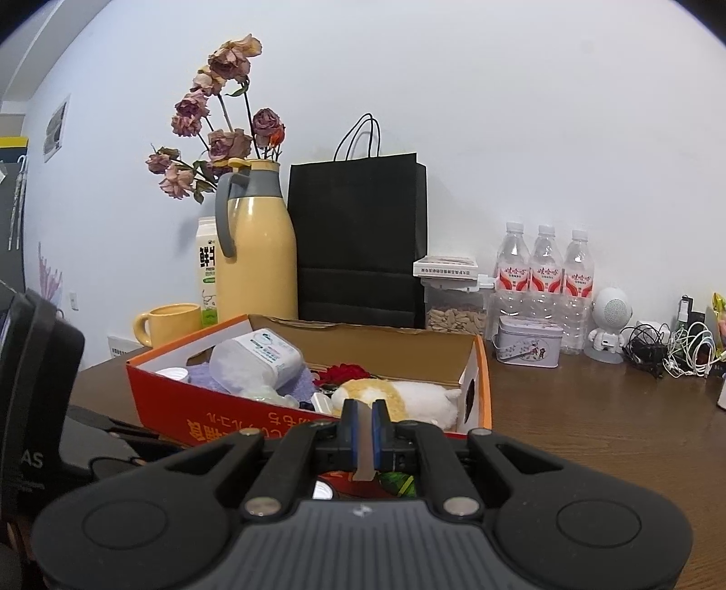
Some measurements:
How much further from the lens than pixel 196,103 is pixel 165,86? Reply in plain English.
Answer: From the viewpoint, pixel 165,86 is farther than pixel 196,103 by approximately 29.4 centimeters.
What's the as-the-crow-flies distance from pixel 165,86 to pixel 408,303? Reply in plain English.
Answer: The vector from pixel 165,86 to pixel 408,303 has a length of 105.5 centimeters.
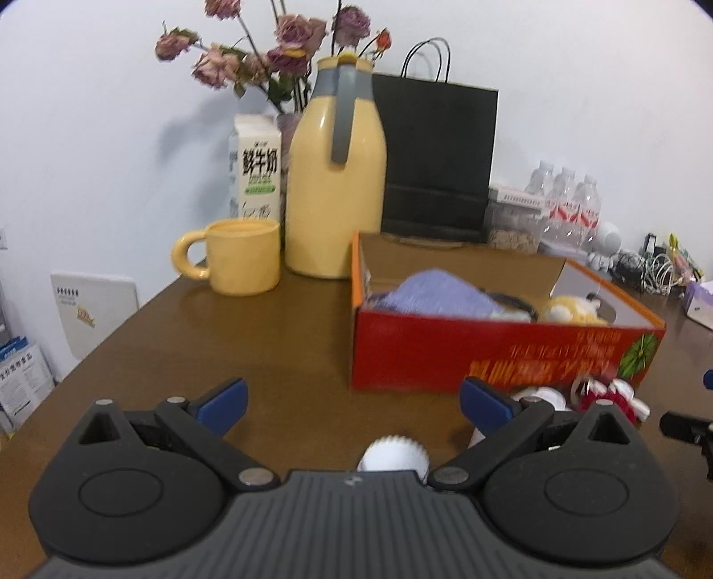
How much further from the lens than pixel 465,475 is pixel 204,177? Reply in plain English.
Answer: From the viewpoint, pixel 204,177 is farther than pixel 465,475 by approximately 59.4 centimeters.
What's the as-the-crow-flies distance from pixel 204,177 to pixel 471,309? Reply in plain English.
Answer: The vector from pixel 204,177 to pixel 471,309 has a length of 62.6 centimeters.
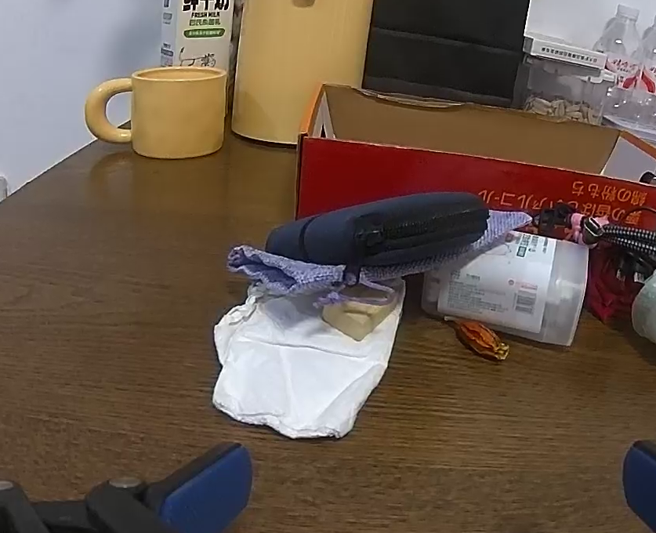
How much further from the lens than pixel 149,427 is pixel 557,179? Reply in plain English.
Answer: From the viewpoint, pixel 557,179 is farther than pixel 149,427 by approximately 14.1 centimeters.
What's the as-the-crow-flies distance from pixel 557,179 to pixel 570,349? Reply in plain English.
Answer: The vector from pixel 557,179 to pixel 570,349 has a length of 12.7 centimeters.
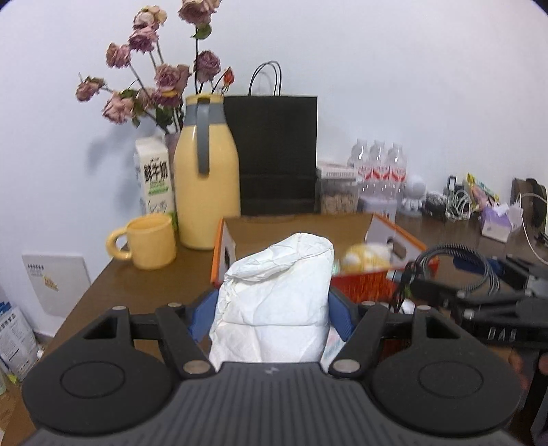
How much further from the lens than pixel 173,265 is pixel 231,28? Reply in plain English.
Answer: From the viewpoint, pixel 231,28 is farther than pixel 173,265 by approximately 10.3 centimeters.
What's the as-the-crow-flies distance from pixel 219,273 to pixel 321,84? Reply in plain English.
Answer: The vector from pixel 219,273 to pixel 321,84 has a length of 61.5 centimeters.
